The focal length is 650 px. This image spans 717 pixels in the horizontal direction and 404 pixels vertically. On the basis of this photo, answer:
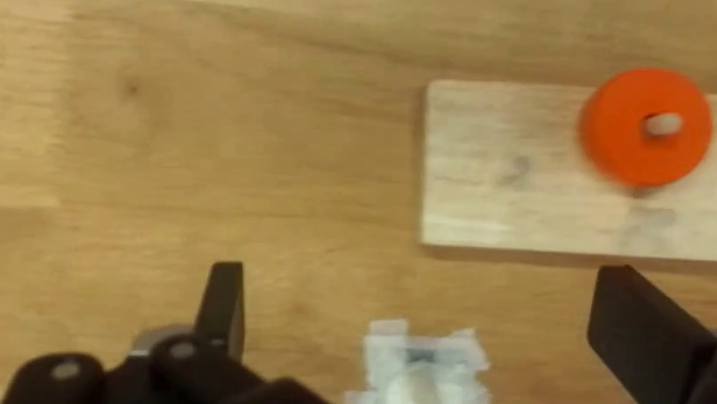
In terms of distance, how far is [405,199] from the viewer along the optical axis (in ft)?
0.731

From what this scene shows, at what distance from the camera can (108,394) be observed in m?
0.105

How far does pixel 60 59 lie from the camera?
8.39 inches

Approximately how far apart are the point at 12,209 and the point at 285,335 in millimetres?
102

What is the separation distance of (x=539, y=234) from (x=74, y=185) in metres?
0.156

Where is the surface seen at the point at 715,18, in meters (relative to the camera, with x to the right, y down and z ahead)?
(0.119, -0.062, 0.234)

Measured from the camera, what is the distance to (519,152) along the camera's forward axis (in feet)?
0.731

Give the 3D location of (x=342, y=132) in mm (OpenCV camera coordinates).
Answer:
(-6, -24, 221)

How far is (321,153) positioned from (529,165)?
0.226 ft

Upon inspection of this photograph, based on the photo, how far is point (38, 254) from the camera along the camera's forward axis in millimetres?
211

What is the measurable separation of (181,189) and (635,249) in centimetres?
15.1

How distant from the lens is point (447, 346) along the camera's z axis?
0.729 feet

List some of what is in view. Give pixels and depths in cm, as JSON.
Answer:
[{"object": "wooden holder", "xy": [496, 222], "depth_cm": 22.0}]

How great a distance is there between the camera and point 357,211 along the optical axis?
0.221 metres

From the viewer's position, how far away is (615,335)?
0.154m
